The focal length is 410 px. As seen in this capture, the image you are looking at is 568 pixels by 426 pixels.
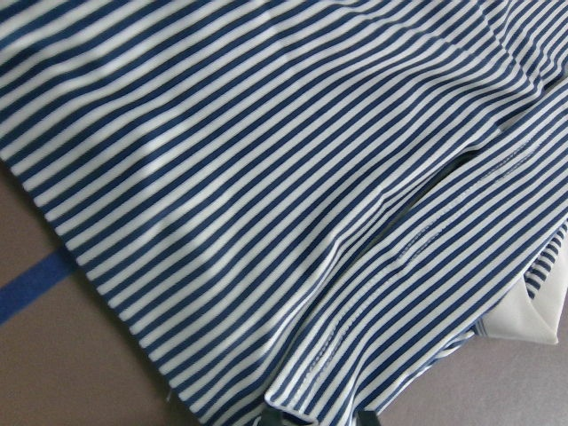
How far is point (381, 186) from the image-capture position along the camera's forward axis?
18.8 cm

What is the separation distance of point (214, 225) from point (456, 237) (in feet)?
0.403

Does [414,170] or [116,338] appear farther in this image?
[414,170]

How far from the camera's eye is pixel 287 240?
17.4cm

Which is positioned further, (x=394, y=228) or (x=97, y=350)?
(x=394, y=228)

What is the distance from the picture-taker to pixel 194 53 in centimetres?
15.8

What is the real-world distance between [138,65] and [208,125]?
33 mm

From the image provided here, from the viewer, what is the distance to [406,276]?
0.196m

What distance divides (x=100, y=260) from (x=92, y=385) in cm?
4.6

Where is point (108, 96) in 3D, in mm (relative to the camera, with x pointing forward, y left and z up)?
(148, 64, 42)

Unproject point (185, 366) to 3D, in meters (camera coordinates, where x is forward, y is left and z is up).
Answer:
(0.157, 0.038, -0.059)

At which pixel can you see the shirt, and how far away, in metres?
(267, 177), 0.172 metres

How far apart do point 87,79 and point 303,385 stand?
0.145 m

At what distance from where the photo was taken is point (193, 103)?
0.529 feet

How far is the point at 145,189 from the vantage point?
0.496 ft

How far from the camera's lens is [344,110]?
190mm

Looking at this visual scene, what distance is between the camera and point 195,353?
0.157 metres

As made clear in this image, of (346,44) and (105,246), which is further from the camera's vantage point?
(346,44)
